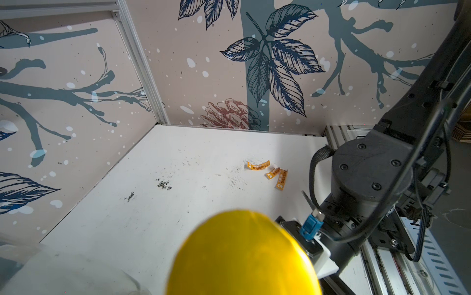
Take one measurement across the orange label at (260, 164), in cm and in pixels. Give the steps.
Physical size ≈ 6.8 cm
Edges: (247, 166), (269, 164)
Size in the image = √((269 − 247)² + (166 − 164)²) = 22 px
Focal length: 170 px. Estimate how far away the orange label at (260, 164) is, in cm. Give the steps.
Distance = focal length × physical size ÷ size in the image = 170 × 6.8 ÷ 22 = 52.5 cm
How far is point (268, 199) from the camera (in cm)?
42.8
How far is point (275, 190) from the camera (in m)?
0.447
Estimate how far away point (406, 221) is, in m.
0.355
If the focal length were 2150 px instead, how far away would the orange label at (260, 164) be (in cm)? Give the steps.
Distance = focal length × physical size ÷ size in the image = 2150 × 6.8 ÷ 22 = 664.5 cm
